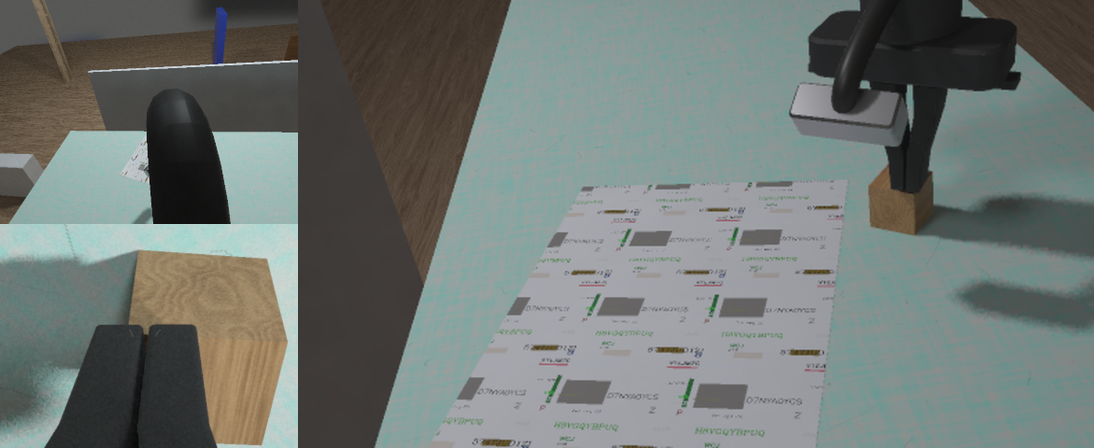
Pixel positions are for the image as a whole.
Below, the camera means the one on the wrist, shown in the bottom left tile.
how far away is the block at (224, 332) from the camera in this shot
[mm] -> around 105 mm
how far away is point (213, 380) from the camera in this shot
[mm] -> around 111 mm
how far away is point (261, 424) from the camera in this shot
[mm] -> around 119 mm
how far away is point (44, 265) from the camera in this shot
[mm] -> around 132 mm
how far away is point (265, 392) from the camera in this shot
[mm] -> around 112 mm
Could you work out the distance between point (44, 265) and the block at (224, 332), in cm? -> around 5.2 cm
